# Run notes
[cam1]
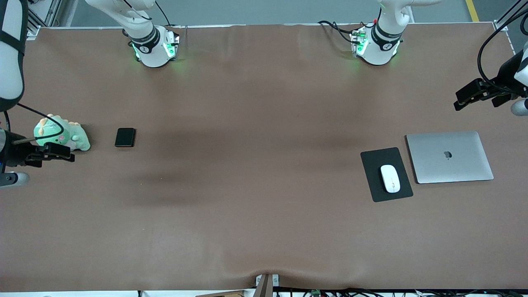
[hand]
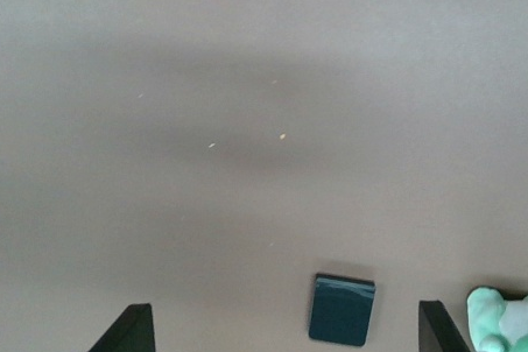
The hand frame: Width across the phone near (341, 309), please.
Close to 2.9 inches.
